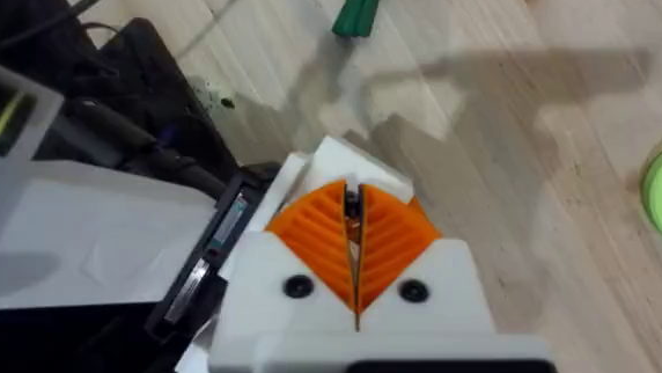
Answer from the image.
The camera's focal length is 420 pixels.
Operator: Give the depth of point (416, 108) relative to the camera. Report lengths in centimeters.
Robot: 35.4 cm.
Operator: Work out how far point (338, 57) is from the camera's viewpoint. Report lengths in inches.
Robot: 14.3 in.
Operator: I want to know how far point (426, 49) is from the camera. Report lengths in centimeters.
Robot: 34.0 cm.
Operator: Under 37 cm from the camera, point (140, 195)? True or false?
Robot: True.
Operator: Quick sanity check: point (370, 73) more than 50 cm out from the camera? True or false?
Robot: False.
